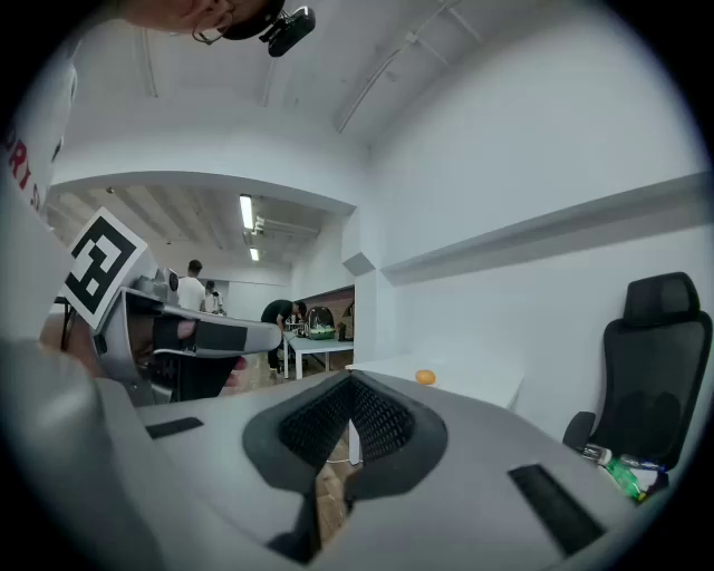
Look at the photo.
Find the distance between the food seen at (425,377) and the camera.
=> That's 66.5 cm.
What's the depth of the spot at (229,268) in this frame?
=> The camera is 499.1 cm from the spot at (229,268).
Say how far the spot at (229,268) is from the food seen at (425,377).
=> Estimated: 644.8 cm.
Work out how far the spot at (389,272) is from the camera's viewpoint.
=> Around 156.0 cm.
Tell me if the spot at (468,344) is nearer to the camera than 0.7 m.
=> no
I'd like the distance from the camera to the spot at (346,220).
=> About 181.1 cm.
